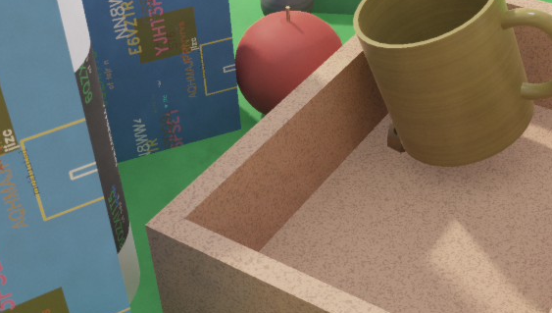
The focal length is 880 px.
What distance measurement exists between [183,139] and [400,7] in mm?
169

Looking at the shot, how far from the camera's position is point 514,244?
50.8 cm

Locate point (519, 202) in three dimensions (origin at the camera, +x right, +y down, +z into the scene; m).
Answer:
(0.149, 0.028, 0.535)

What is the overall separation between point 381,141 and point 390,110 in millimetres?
55

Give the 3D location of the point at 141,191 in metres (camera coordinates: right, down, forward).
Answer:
(-0.086, 0.023, 0.565)

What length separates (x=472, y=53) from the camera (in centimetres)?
48.3

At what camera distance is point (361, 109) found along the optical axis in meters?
0.570

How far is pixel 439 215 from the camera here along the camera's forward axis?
20.86 inches

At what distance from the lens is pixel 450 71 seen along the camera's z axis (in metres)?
0.486

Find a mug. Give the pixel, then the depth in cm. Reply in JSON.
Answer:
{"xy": [459, 70], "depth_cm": 48.7}

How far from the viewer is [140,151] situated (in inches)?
23.21

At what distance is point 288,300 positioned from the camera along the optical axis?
0.396 metres

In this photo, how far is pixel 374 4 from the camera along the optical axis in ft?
1.769
